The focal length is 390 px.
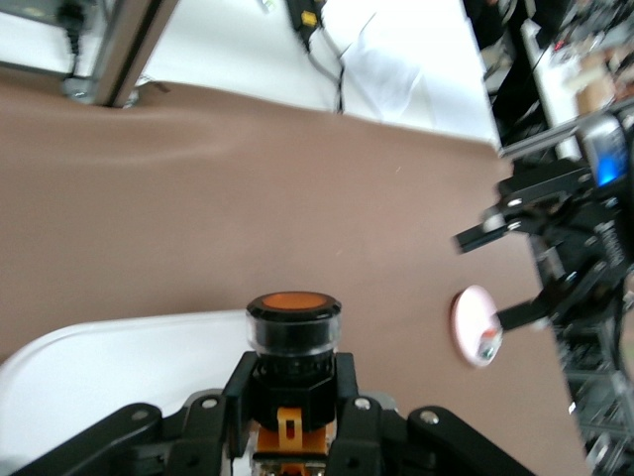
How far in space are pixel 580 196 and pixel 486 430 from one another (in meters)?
0.766

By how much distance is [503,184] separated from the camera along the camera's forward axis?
31.1 cm

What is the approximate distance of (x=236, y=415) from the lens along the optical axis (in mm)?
123

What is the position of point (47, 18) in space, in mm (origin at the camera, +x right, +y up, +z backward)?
(-345, 282, -482)

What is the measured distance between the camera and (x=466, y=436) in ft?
0.329

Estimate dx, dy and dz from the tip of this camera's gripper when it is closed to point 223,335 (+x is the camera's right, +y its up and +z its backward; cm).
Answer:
(-8.5, -3.0, -21.4)

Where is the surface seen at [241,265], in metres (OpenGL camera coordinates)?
(-0.118, -0.034, -0.574)

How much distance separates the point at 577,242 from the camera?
0.305 m

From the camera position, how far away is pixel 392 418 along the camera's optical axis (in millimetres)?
117

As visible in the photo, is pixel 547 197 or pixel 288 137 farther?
pixel 288 137

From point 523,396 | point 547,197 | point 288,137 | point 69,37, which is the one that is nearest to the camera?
point 547,197

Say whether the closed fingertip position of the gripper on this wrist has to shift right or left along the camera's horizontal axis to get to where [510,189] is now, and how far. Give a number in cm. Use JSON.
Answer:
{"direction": "right", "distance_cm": 16.2}

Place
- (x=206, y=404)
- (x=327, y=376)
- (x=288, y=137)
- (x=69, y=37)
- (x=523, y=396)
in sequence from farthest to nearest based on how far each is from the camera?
(x=523, y=396), (x=288, y=137), (x=69, y=37), (x=327, y=376), (x=206, y=404)

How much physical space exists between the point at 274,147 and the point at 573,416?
47.65 inches

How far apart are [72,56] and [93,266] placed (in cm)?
27.5

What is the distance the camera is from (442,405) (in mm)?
793

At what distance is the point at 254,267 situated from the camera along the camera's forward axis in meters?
0.586

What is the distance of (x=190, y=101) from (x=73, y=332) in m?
0.392

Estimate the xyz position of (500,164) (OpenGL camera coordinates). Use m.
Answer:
(0.575, 0.248, -1.215)

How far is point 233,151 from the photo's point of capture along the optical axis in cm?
60.5

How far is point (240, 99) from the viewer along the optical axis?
63.2 centimetres

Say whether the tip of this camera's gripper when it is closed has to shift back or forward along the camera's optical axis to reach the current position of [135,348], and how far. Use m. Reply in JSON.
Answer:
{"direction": "forward", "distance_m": 0.163}

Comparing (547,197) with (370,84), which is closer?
(547,197)

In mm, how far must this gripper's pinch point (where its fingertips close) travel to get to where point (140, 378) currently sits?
220

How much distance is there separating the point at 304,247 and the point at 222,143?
0.701 feet

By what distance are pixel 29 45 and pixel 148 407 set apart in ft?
1.789

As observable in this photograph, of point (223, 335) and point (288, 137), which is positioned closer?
point (223, 335)
